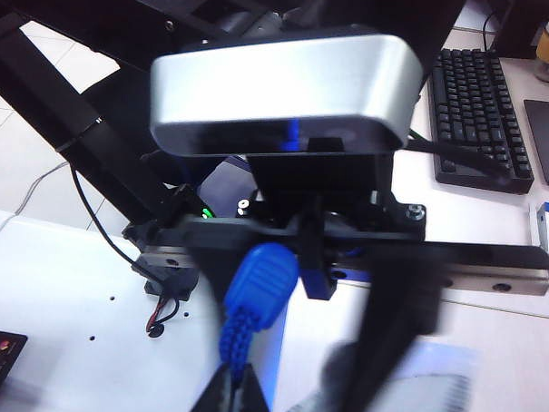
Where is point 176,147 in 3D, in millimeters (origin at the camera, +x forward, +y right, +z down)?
(124, -29, -17)

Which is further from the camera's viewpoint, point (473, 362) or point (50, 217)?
point (50, 217)

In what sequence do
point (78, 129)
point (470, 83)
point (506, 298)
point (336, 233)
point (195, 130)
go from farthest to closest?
1. point (470, 83)
2. point (506, 298)
3. point (78, 129)
4. point (336, 233)
5. point (195, 130)

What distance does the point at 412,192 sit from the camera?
0.624 m

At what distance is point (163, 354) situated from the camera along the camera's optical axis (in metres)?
0.461

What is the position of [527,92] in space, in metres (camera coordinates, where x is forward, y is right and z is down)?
(0.790, 0.484, -0.218)

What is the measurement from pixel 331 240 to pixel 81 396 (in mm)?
394

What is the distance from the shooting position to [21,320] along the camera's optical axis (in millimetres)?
488

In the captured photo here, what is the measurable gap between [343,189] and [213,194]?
18.31 inches

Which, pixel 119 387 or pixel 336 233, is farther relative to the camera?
pixel 119 387

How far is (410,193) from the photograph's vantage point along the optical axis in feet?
2.042

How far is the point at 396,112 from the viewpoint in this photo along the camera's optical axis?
106 mm

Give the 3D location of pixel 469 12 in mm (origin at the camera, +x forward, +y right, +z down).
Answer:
(991, 467, -464)

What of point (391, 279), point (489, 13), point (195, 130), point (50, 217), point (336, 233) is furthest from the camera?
point (489, 13)

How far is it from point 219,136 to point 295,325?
0.404m

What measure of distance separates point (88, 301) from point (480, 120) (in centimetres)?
64.8

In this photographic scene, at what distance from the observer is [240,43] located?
11.4 cm

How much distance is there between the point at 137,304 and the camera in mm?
501

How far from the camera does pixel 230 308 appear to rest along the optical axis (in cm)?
10.4

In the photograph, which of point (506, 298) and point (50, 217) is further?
point (50, 217)

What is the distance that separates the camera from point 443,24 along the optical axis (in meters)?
0.174

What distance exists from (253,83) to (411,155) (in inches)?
24.11

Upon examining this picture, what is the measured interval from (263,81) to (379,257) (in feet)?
0.253
